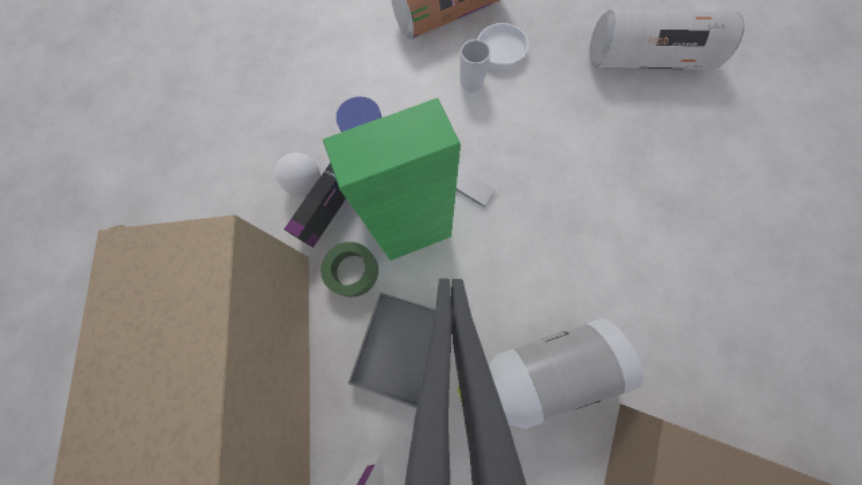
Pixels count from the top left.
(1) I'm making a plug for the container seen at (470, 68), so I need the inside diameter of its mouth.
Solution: 0.03 metres
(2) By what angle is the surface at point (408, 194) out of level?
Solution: 90 deg
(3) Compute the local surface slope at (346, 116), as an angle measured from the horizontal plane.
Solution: 0 deg
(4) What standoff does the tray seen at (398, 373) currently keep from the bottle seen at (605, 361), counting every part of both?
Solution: 0.02 metres
